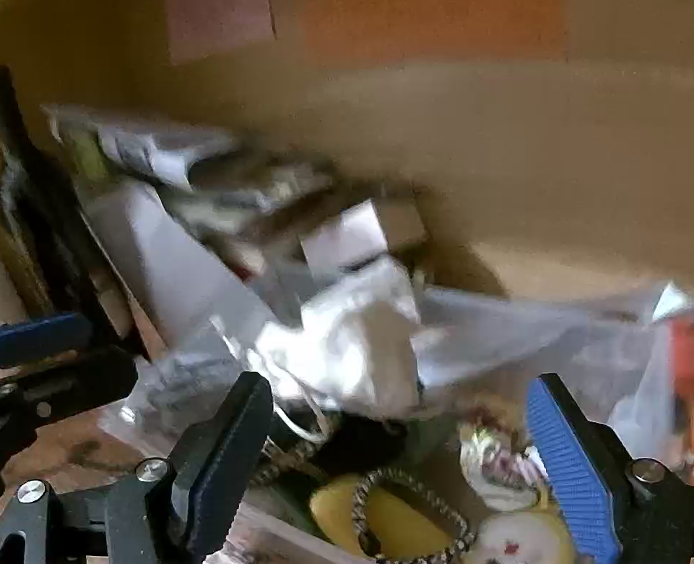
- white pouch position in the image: (367,349)
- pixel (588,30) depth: 219 mm
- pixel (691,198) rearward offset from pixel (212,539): 164 mm
